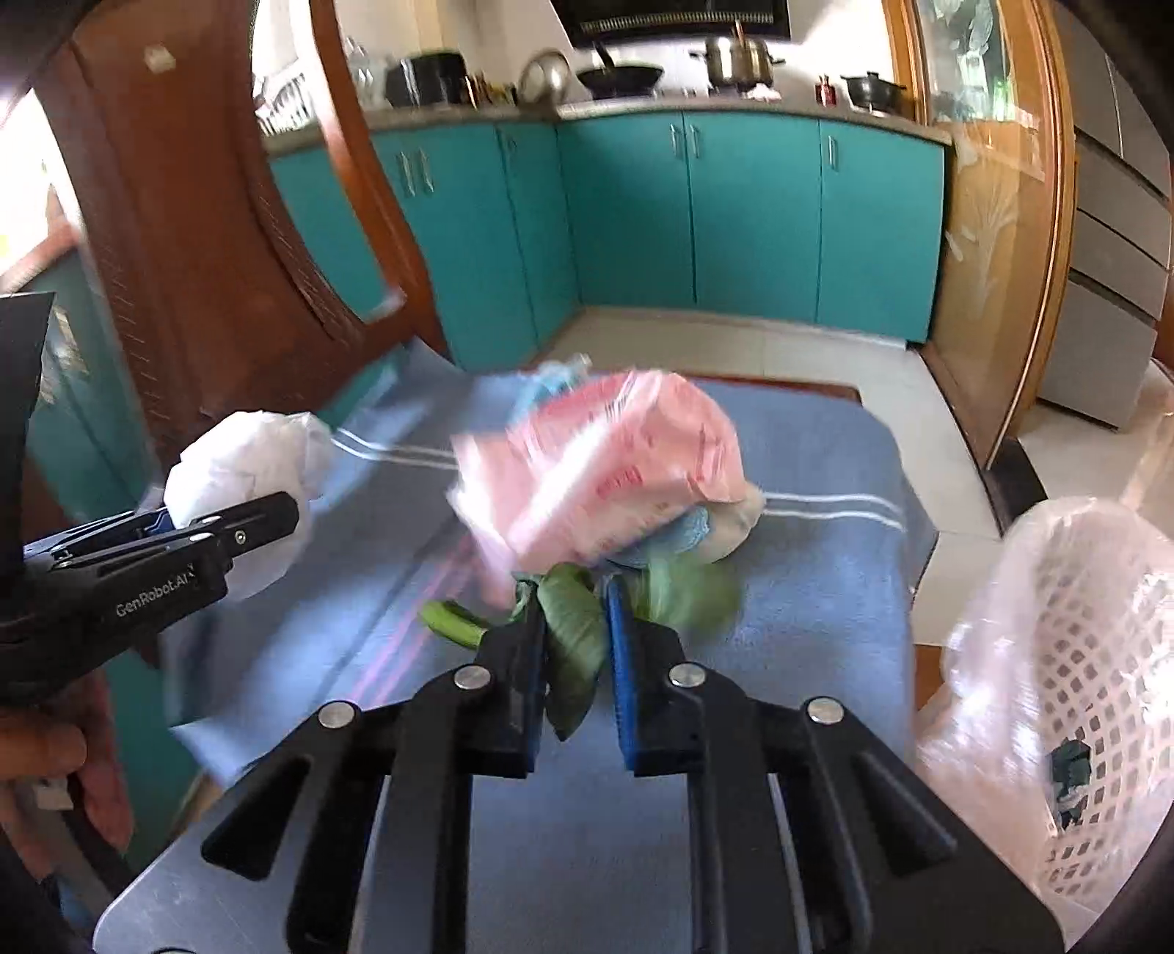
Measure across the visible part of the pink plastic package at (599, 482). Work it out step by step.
Physical span ≈ 7.3 cm
Edges: (563, 395), (625, 545)
Span in the image = sqrt((625 - 563)^2 + (545 - 395)^2) = 162 px
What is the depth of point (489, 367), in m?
1.147
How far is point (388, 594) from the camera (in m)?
0.237
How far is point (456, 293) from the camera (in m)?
0.954
